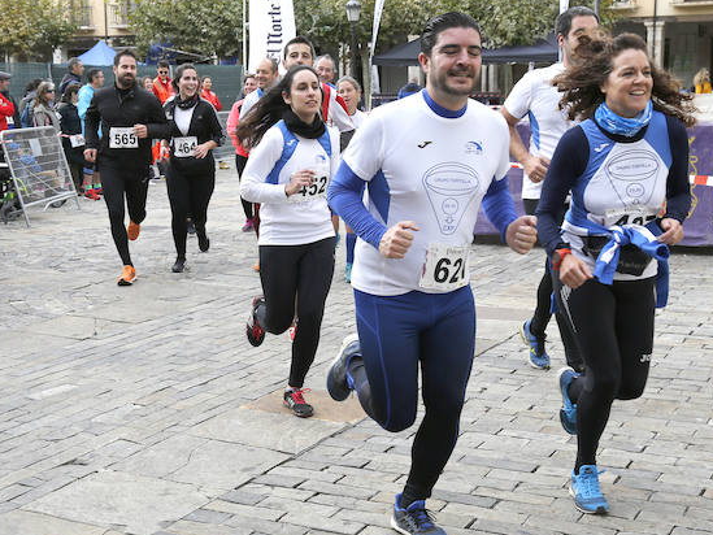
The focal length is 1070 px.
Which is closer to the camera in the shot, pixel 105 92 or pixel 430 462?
pixel 430 462

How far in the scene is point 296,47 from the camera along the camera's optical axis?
771 cm

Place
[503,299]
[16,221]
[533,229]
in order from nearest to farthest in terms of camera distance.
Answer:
[533,229], [503,299], [16,221]

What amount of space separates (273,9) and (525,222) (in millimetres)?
13681

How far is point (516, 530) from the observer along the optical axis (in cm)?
412

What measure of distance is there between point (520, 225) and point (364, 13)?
37.5m

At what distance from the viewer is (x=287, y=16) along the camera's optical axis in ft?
55.0

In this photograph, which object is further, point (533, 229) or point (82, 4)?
point (82, 4)

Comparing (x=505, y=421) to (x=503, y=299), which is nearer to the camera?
(x=505, y=421)

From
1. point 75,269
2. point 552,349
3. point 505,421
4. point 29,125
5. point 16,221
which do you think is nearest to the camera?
point 505,421

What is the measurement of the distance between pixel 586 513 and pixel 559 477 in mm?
427

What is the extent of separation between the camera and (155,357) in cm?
693

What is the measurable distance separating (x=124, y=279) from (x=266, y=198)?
416 cm

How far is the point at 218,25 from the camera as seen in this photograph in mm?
38534

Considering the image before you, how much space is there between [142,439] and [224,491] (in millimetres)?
867

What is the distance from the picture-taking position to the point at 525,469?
15.7 feet

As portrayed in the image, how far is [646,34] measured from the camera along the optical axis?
42.5 m

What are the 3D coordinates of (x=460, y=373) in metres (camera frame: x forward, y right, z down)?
(3.89, 0.38, 0.38)

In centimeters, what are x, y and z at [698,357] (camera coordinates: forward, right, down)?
(669, 213, 56)

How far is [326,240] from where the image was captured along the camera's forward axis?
5763mm

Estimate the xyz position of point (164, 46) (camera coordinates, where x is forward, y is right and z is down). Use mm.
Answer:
(39610, -7140, -8224)

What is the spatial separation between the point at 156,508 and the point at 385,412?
3.70 ft

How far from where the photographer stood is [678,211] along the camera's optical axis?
4.37 m
